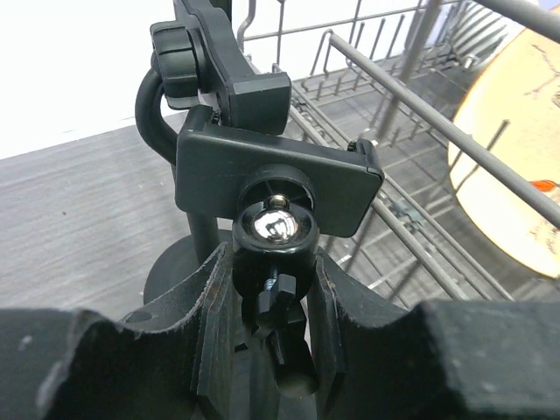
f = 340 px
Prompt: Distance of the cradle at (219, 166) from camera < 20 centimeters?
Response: yes

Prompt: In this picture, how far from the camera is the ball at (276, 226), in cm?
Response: I'd estimate 10 centimeters.

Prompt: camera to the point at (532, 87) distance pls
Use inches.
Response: Depth: 10 inches.

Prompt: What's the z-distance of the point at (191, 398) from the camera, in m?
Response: Estimated at 0.07 meters.

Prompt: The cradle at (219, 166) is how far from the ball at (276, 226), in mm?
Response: About 27 millimeters.

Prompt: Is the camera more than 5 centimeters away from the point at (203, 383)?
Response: yes

